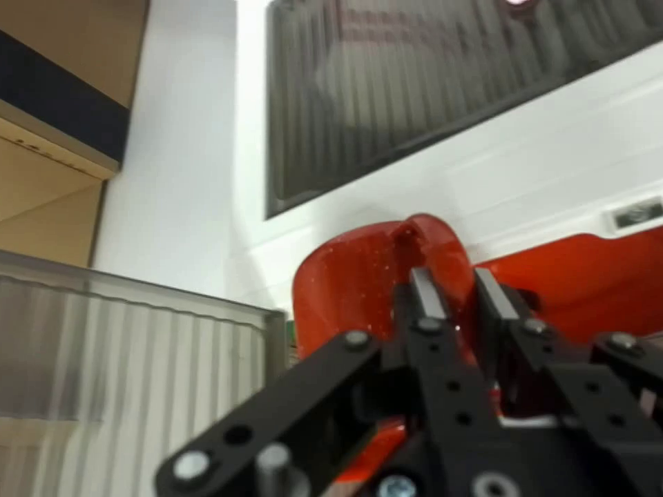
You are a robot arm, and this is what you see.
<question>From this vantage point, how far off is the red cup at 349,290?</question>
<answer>roughly 18.0 centimeters</answer>
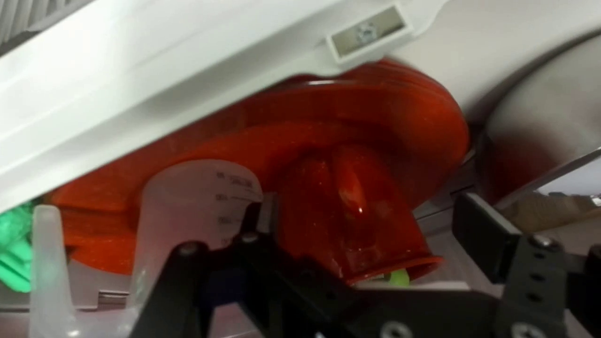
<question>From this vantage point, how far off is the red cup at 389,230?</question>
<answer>roughly 17.7 centimeters</answer>
